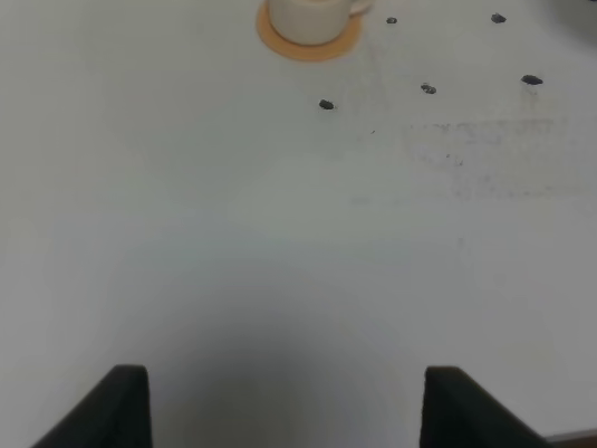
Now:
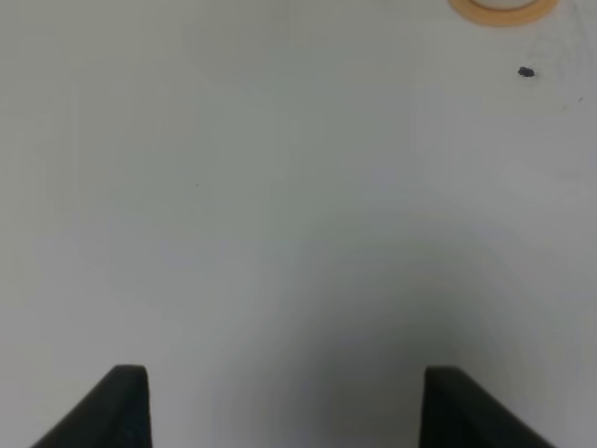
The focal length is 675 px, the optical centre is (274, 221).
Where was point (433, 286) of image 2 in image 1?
[236, 311]
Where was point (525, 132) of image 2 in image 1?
[324, 162]
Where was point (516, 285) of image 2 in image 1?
[312, 308]
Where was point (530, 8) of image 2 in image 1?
[332, 45]
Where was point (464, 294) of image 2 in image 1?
[265, 318]
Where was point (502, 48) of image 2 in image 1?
[306, 82]
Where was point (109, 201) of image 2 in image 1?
out of view
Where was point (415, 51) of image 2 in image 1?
[226, 80]
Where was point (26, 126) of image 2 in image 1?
out of view
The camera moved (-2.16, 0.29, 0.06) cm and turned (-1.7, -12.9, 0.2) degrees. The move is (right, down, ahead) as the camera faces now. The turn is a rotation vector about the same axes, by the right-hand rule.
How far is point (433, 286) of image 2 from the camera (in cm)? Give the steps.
Same point in image 1: (236, 311)
Lens distortion: small
Corrected for the turn = (236, 311) rotated by (1.7, 12.9, -0.2) degrees = (389, 291)
Disparity in x = 389 − 433 = -44 px
Pixels from centre = 389 − 274 = 115 px
Depth = (focal length × move right − pixels from centre × move ahead) / disparity = (675 × (-2.16) − 115 × 0.06) / (-44) = (-1458 − 6.9) / (-44) = -1464.9 / (-44) = 33.3 cm
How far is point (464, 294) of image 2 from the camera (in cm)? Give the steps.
Same point in image 1: (265, 318)
Lens distortion: small
Corrected for the turn = (265, 318) rotated by (1.7, 12.9, -0.2) degrees = (419, 299)
Disparity in x = 419 − 464 = -45 px
Pixels from centre = 419 − 274 = 145 px
Depth = (focal length × move right − pixels from centre × move ahead) / disparity = (675 × (-2.16) − 145 × 0.06) / (-45) = (-1458 − 8.7) / (-45) = -1466.7 / (-45) = 32.6 cm
